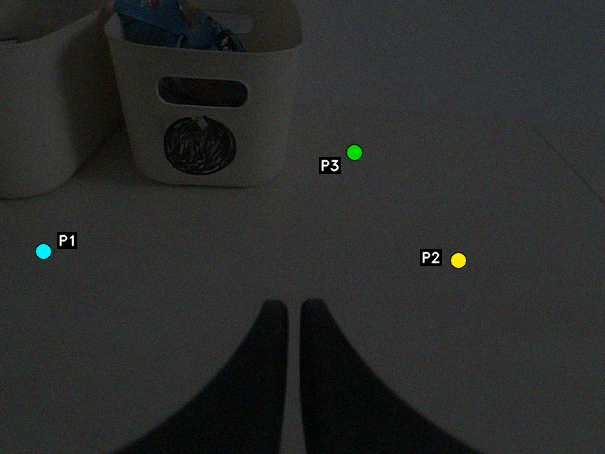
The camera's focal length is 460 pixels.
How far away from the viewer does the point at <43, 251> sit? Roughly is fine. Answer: The depth is 0.38m.
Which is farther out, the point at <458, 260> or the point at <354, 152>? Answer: The point at <354, 152> is the farther one.
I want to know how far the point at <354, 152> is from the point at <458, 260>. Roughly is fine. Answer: Straight line: 0.20m.
